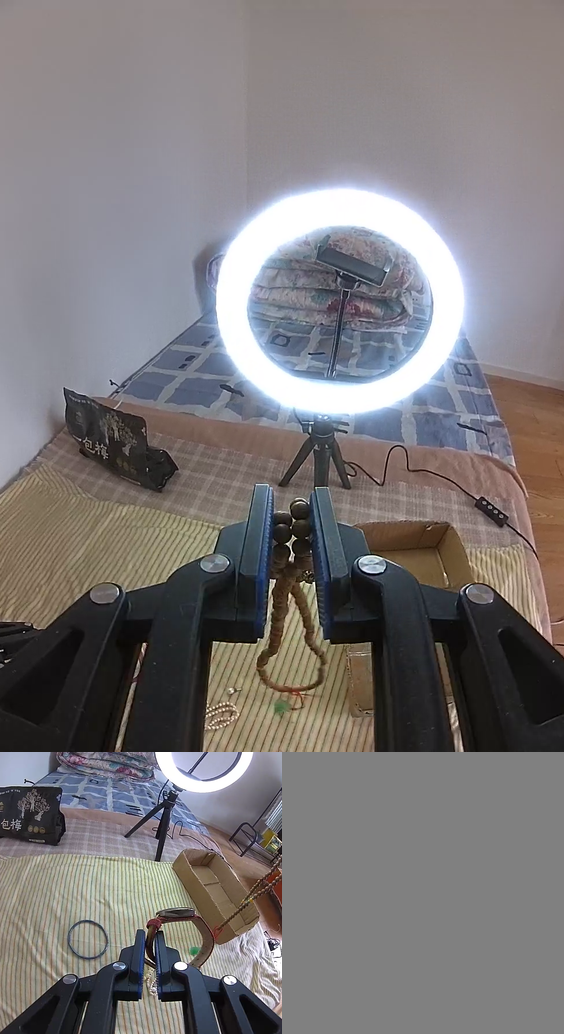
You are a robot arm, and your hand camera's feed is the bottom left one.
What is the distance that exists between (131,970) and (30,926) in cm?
24.0

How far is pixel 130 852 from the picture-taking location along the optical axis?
426 mm

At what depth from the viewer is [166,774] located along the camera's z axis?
0.888ft

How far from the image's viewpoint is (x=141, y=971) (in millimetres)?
75

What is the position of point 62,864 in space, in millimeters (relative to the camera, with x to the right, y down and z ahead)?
(-175, -63, 325)

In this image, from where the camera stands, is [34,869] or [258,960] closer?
[34,869]

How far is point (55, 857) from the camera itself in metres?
0.326

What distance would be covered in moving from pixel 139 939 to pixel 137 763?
1.149 meters

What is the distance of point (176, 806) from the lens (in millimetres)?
905

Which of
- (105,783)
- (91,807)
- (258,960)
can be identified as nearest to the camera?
(258,960)

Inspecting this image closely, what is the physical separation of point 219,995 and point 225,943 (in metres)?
0.345

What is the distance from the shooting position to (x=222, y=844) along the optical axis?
162.4 cm

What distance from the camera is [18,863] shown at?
0.277 metres

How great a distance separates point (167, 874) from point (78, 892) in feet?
0.769

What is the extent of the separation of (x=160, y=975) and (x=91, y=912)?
9.45 inches

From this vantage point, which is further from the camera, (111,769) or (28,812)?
(111,769)

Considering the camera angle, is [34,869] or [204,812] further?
[204,812]

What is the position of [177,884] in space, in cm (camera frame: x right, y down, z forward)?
(9.5, -2.3, 41.1)

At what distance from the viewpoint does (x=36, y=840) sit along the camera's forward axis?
324 millimetres

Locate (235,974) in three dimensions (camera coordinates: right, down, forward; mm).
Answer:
(224, 194, 298)

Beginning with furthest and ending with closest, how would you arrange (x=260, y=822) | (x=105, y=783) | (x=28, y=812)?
(x=260, y=822) → (x=105, y=783) → (x=28, y=812)

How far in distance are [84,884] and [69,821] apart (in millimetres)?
259

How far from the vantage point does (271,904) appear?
4.209 ft
